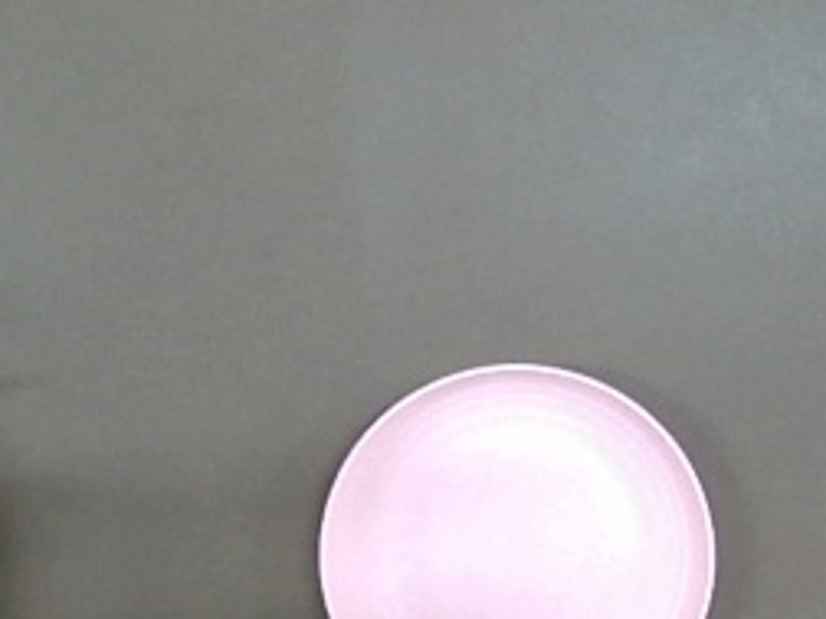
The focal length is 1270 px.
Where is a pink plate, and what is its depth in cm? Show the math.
Position in the image: (519, 528)
Opposite edges: (322, 556), (712, 556)
Size in the image = 712 - 322 = 390 px
Physical size: about 19.6 cm
Depth = focal length * physical size / size in the image = 1270 * 19.6 / 390 = 63.8 cm
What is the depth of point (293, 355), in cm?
64.9
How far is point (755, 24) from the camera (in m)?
0.63
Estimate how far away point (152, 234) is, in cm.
64.2
